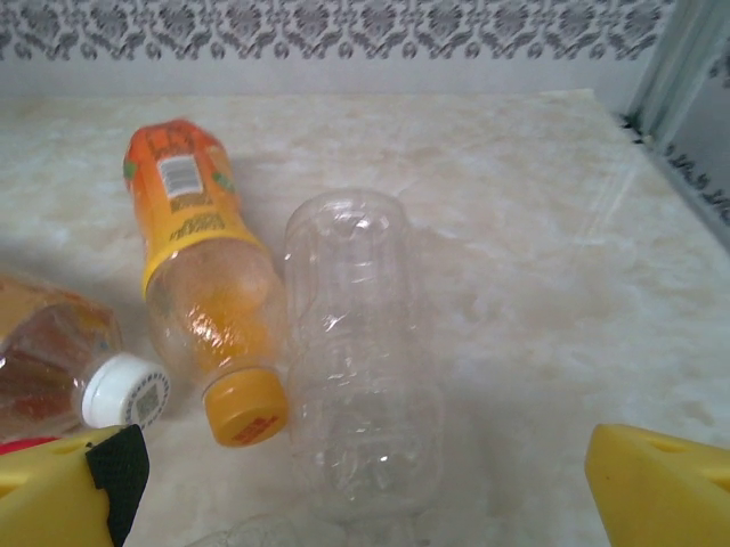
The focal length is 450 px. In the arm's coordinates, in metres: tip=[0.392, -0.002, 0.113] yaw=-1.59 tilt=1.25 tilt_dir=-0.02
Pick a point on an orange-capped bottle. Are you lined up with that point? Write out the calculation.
Orange-capped bottle: at (211, 285)
Spot straight below the gripper: below the image
Gap right in the image ≈ -0.066 m
Gap up in the image ≈ 0.094 m
Image right, in the arm's axes = (cos(yaw), sin(yaw)) = (cos(-1.59), sin(-1.59)) = (-0.019, -1.000)
Image up, in the arm's axes = (-sin(yaw), cos(yaw)) = (1.000, -0.019)
Move = gap right × image right + gap up × image up = -0.066 × (-0.019, -1.000) + 0.094 × (1.000, -0.019) = (0.095, 0.064) m
New position = tip + move = (0.392, -0.002) + (0.095, 0.064) = (0.487, 0.062) m
Length of the move = √(0.095² + 0.064²) = 0.115 m
Lined up (within 0.02 m)? 0.115 ≥ 0.02, so no
